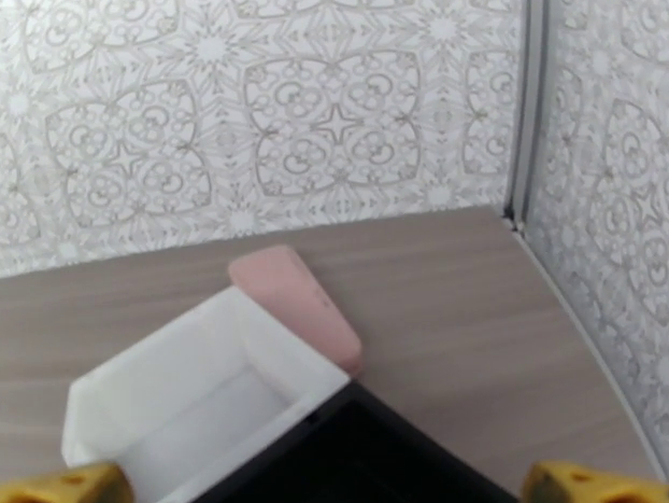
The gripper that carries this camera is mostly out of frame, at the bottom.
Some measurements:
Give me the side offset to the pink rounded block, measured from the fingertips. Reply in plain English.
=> Seen from the wrist camera, the pink rounded block is offset from the fingertips by 1.2 in to the left.
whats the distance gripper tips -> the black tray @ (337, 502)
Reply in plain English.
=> Right now, the black tray @ (337, 502) is 7.8 in from the gripper tips.
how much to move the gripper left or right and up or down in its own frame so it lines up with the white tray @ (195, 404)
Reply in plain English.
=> Aligning the claw with the white tray @ (195, 404) in the gripper frame takes 4.3 in to the left and 6.2 in down.
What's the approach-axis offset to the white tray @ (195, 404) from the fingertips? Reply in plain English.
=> Only counting the approach direction, the white tray @ (195, 404) is forward of the fingertip plane by 7.5 in.
